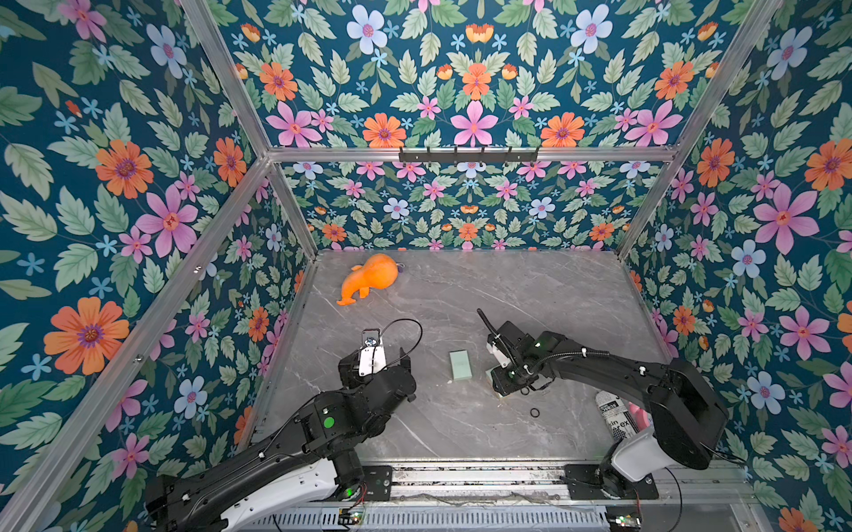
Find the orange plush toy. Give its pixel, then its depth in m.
(379, 271), 1.082 m
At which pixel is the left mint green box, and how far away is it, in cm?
(459, 362), 92.0 cm
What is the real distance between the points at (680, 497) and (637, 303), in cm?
60.7
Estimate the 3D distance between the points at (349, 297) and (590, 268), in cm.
85.8
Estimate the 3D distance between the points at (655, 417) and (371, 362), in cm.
45.7
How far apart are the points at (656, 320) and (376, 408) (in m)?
0.99
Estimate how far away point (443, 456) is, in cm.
80.1
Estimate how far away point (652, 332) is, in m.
1.07
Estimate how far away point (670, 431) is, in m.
0.45
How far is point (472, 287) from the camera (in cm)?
112.5
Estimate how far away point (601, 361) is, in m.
0.54
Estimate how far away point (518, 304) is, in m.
1.08
